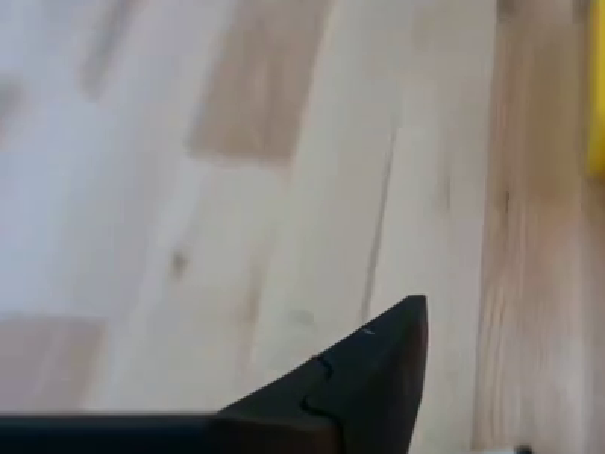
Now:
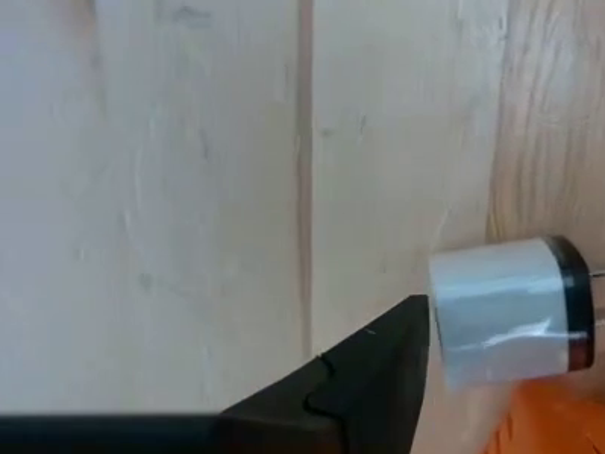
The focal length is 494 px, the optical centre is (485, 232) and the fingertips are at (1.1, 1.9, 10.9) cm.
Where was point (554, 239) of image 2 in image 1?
[518, 449]
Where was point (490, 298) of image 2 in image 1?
out of view
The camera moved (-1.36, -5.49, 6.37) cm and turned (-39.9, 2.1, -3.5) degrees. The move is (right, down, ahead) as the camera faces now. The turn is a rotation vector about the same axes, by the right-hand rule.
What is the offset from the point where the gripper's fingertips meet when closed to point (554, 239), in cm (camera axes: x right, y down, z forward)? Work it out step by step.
Match in image 1: (518, 449)
Lens distortion: small
With the camera's turn undone = (518, 449) rotated by (39.9, -2.1, 3.5) degrees = (496, 90)
Shift in y = 90 - 239 = -149 px
Pixels from centre = 90 - 232 = -142 px
Depth = (focal length · move down - pixels from centre · move ahead) / shift = (494 · (-5.49) - (-142) · 6.37) / (-149) = (-2712.06 - (-904.54)) / (-149) = -1807.52 / (-149) = 12.1 cm
Right of the camera = (x - centre x) · depth / focal length = (554 - 485) · 12.1 / 494 = 1.7 cm
Down from the camera = (y - centre y) · depth / focal length = (239 - 232) · 12.1 / 494 = 0.2 cm
From the fingertips = (right, down, depth) - fingertips = (1.7, 0.2, 12.1) - (1.1, 1.9, 10.9) = (0.6, -1.7, 1.2) cm
Would closing now pinch that exact spot? no
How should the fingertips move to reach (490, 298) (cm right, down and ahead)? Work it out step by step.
Match in image 1: out of view, so can't triangulate
Depth by eye ≈ 10.6 cm
Right of the camera = (x - centre x) · depth / focal length = (490 - 485) · 10.6 / 494 = 0.1 cm
Down from the camera = (y - centre y) · depth / focal length = (298 - 232) · 10.6 / 494 = 1.4 cm
From the fingertips = (right, down, depth) - fingertips = (0.1, 1.4, 10.6) - (1.1, 1.9, 10.9) = (-1.0, -0.5, -0.3) cm
Would closing now pinch that exact spot? yes
